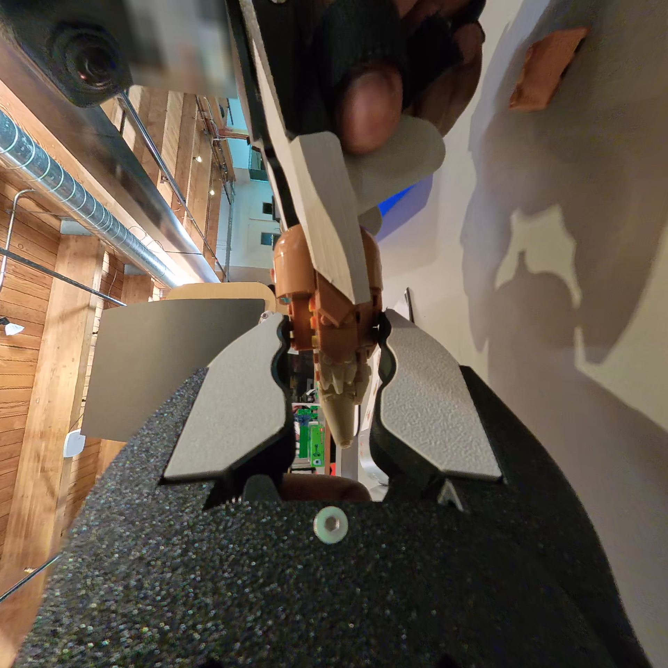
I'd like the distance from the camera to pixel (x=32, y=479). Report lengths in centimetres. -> I'd estimate 270.1 cm.
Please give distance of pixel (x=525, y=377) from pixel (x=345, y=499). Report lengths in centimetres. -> It comes to 10.4 cm.
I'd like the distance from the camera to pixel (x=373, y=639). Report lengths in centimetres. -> About 3.8 cm.
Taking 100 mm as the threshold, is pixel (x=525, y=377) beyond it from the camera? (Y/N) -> Y
